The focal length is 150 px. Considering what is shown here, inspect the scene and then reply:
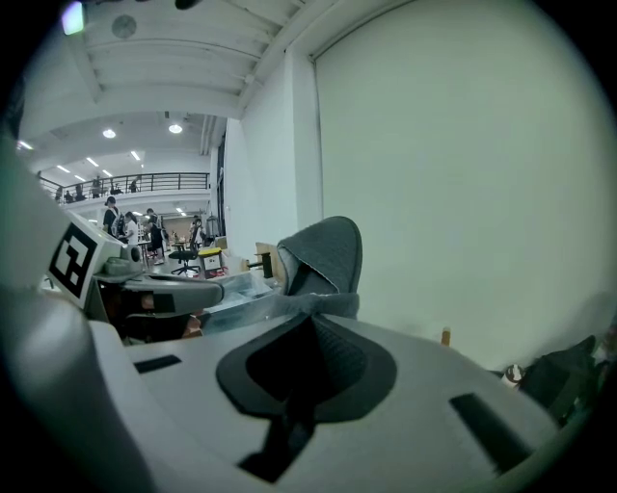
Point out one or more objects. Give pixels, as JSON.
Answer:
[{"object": "slipper", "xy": [326, 258]}]

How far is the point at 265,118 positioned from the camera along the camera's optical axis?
3.301ft

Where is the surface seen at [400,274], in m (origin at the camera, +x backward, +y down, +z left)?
(-0.561, 0.139, -0.385)

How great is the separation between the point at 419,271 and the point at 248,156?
1760 mm

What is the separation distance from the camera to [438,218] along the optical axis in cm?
43.2

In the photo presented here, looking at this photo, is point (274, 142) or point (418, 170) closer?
point (418, 170)

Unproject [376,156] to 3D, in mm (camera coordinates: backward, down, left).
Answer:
(-576, -399, -299)

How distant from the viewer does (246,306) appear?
2.000 feet

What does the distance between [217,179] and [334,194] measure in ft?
21.537

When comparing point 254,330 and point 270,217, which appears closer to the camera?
point 254,330

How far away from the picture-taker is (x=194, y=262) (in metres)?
2.664

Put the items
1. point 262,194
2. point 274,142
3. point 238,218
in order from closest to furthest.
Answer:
point 274,142 → point 262,194 → point 238,218

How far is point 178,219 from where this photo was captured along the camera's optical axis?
4.734 metres

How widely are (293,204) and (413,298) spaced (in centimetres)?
74.4

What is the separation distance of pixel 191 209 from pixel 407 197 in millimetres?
7624

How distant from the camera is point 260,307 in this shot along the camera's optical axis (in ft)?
2.150

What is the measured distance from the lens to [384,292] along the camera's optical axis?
0.622 metres

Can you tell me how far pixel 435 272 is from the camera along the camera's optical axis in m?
0.455
